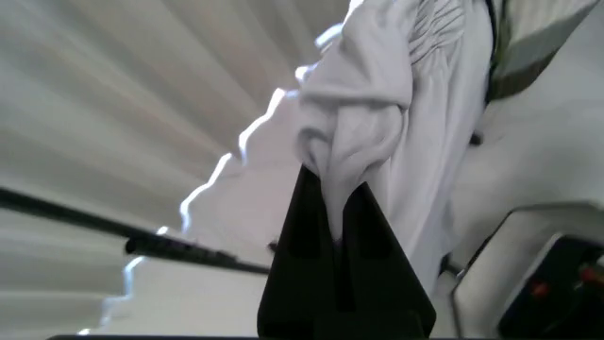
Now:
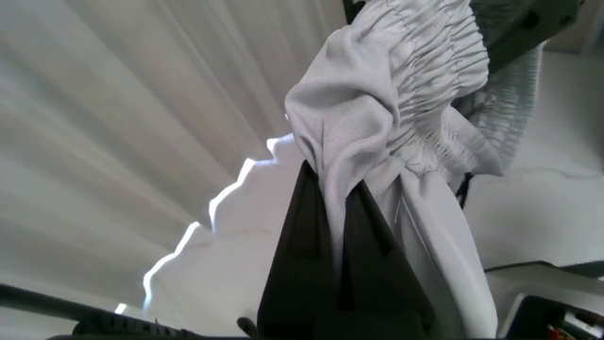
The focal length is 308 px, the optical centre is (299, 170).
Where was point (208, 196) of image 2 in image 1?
[238, 129]
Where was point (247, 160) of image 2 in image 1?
[277, 90]
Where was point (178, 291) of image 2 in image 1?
[213, 217]
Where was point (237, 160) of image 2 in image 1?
[266, 90]
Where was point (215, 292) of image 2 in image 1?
[247, 219]
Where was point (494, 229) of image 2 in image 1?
[536, 167]
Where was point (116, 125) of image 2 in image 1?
[143, 53]
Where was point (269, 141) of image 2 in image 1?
[298, 69]
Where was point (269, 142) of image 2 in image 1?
[298, 71]
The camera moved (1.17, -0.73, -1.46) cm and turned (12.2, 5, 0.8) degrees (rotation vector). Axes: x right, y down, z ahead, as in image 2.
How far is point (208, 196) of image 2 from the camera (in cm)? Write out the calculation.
Match in image 1: (238, 129)
Lens distortion: small
With the camera's turn undone = (238, 129) rotated by (-12.2, -5, -0.8) degrees = (210, 196)
Parallax in x = 210 − 208 = 2 px, too small to triangulate
Estimated depth ≈ 140.0 cm
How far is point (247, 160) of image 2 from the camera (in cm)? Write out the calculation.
Match in image 1: (277, 90)
Lens distortion: small
With the camera's turn undone = (277, 90) rotated by (-12.2, -5, -0.8) degrees = (250, 157)
Parallax in x = 250 − 247 = 3 px, too small to triangulate
Estimated depth ≈ 148.6 cm
